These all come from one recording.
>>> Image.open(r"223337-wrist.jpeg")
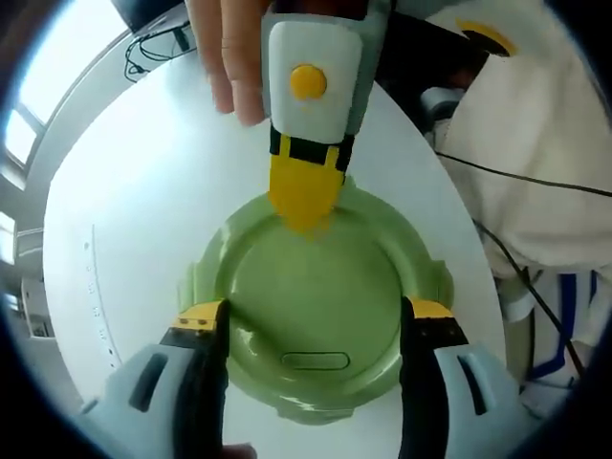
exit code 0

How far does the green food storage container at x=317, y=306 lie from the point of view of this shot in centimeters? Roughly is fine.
Around 12 centimetres.

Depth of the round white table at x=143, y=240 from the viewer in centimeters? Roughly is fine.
Around 20 centimetres.

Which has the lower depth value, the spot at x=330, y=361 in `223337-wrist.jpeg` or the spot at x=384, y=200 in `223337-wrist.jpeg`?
The spot at x=330, y=361 in `223337-wrist.jpeg`.

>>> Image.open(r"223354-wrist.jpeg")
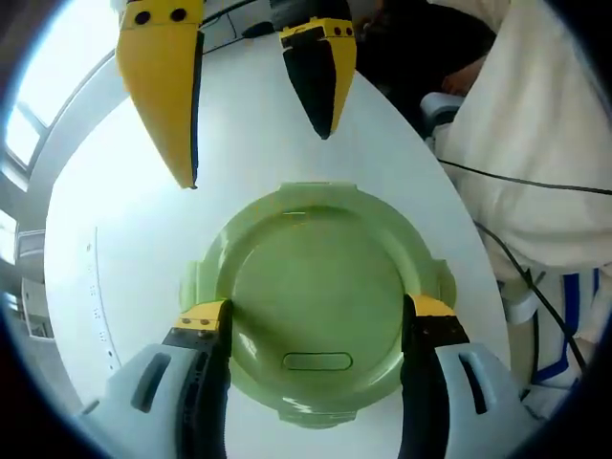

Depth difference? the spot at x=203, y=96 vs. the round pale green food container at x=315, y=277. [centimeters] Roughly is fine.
Around 16 centimetres.

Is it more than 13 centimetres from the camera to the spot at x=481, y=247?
Yes.

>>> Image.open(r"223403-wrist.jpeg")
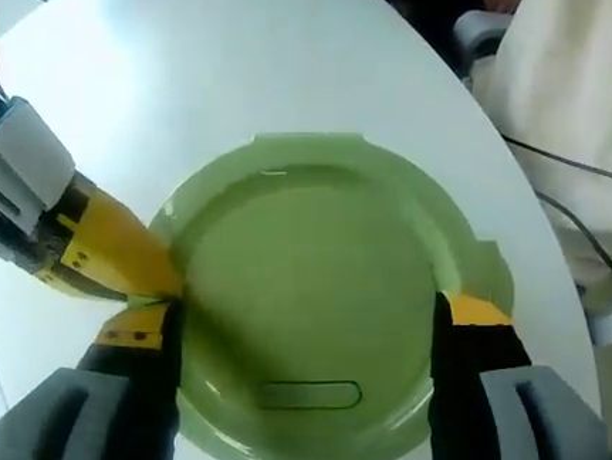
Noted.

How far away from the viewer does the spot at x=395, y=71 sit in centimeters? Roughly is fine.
Around 24 centimetres.

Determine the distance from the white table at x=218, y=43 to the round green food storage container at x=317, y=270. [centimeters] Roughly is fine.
Around 25 centimetres.

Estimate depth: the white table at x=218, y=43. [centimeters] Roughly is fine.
Around 25 centimetres.

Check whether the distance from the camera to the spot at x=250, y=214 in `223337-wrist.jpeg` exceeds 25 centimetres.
No.

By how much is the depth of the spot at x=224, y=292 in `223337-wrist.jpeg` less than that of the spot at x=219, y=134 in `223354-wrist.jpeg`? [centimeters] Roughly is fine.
13 centimetres.

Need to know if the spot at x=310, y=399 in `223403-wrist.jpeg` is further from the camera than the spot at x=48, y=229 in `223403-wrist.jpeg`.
Yes.

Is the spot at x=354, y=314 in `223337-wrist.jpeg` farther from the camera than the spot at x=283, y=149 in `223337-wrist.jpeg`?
Yes.

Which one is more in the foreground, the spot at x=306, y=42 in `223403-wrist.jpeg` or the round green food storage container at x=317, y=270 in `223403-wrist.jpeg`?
The round green food storage container at x=317, y=270 in `223403-wrist.jpeg`.

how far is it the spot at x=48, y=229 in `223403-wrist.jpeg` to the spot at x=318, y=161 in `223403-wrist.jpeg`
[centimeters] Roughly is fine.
Around 11 centimetres.

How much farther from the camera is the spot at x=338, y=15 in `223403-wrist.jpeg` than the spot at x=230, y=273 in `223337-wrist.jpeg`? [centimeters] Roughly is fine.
14 centimetres.

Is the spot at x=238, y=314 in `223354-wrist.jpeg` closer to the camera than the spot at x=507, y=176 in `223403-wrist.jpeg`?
Yes.

